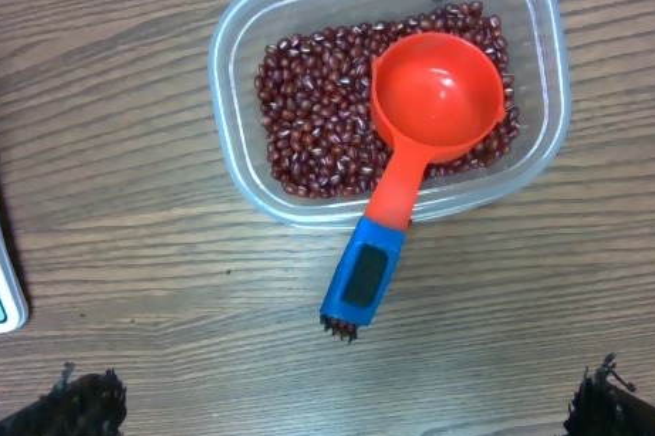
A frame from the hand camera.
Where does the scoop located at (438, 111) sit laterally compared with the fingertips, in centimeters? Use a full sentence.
Seen from the wrist camera, the scoop located at (438, 111) is offset from the fingertips by 4.4 cm right.
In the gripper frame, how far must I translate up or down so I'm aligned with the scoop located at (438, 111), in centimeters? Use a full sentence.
Measured in the wrist cam image, the scoop located at (438, 111)'s vertical distance from the end effector's aim line is 2.8 cm up.
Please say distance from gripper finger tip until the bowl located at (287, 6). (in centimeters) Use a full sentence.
From the end effector fingertips to the bowl located at (287, 6) it is 18.9 cm.
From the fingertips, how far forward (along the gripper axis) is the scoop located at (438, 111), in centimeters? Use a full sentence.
Only counting the approach direction, the scoop located at (438, 111) is forward of the fingertip plane by 17.1 cm.
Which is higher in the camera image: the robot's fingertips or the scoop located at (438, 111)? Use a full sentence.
The scoop located at (438, 111) is higher in the camera image.
